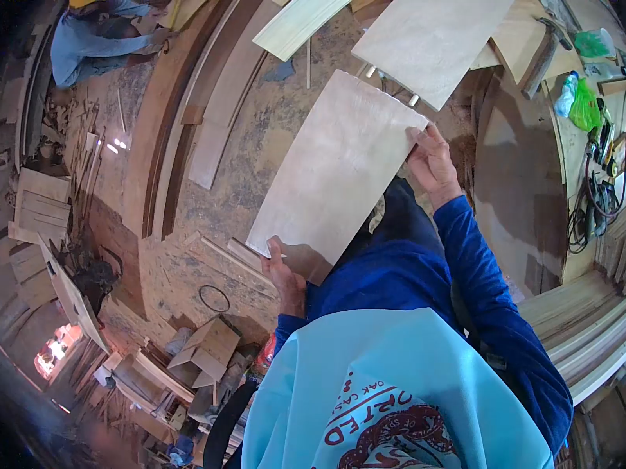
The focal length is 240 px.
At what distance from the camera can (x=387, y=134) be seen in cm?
39.9

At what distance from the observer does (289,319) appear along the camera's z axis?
479 mm

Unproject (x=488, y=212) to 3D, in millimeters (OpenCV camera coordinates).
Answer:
(951, -119, 1050)

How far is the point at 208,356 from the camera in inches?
59.86

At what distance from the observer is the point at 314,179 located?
457 mm

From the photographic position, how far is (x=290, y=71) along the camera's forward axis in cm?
108.6

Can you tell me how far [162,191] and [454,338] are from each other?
1731 mm

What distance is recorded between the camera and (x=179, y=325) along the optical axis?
7.430 feet

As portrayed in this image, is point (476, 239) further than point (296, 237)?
No

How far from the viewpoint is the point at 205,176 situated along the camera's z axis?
1.430 metres

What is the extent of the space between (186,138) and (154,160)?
0.252 meters

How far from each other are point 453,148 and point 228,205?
4.673 feet

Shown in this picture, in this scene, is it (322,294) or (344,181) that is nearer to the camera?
(344,181)

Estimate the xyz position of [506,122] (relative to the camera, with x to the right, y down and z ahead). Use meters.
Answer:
(0.715, -0.425, 0.609)

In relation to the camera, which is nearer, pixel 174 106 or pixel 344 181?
pixel 344 181

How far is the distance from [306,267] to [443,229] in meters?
0.301

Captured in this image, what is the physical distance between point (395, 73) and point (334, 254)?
0.387 m

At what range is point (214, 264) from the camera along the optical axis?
174.7cm

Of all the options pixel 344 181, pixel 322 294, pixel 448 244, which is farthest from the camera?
pixel 322 294

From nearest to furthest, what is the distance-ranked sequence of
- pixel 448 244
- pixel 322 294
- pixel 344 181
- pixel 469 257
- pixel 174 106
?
1. pixel 469 257
2. pixel 448 244
3. pixel 344 181
4. pixel 322 294
5. pixel 174 106

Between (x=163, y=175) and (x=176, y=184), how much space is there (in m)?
0.133

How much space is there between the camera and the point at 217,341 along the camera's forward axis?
1.627 meters

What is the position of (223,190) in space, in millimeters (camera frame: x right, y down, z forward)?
(-582, -278, 1458)
